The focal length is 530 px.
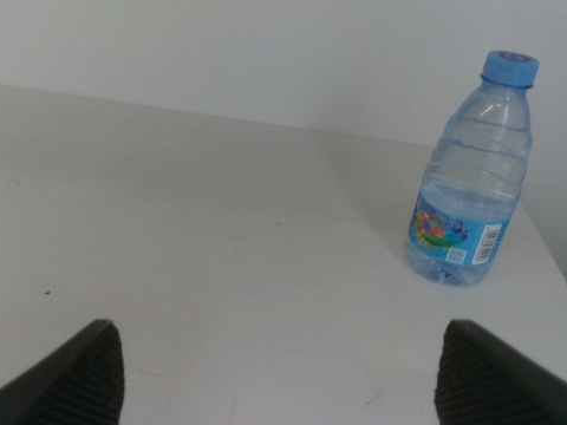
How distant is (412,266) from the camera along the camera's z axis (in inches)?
16.54

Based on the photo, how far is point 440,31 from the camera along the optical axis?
1.869 feet

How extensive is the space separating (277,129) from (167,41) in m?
0.16

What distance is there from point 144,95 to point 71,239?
28.5 cm

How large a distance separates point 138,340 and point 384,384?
0.15 metres

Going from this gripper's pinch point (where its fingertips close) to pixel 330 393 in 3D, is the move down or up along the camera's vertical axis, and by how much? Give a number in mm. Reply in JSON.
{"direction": "down", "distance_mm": 73}

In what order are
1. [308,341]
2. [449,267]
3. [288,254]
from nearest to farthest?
[308,341]
[449,267]
[288,254]

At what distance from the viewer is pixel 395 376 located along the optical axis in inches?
12.94

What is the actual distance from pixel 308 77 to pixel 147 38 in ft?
0.62

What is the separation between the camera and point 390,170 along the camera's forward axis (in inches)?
22.77

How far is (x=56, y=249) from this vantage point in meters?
0.39

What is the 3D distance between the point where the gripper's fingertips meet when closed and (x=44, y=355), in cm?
23.9

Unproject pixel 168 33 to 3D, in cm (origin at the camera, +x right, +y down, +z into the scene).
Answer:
(-12.9, -20.1, 59.5)

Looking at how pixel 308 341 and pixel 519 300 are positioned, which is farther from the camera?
pixel 519 300

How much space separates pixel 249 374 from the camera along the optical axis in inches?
12.36

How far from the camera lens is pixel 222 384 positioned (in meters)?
0.30

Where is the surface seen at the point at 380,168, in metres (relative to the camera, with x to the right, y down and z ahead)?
(0.105, -0.048, 0.581)

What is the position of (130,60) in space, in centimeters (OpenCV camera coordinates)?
(-17.8, -17.7, 61.5)

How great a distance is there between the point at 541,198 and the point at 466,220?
33.7 centimetres

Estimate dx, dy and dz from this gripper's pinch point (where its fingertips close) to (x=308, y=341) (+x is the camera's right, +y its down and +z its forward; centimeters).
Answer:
(1.6, 5.1, 22.5)

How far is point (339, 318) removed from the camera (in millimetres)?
366

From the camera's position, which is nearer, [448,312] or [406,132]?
[448,312]

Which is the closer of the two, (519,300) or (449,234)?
(449,234)

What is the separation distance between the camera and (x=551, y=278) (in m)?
0.44

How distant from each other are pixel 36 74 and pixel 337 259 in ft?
1.48

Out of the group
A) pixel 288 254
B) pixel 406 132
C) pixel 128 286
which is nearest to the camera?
pixel 128 286

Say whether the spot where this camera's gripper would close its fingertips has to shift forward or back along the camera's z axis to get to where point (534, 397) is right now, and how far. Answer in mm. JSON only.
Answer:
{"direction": "back", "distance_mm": 34}
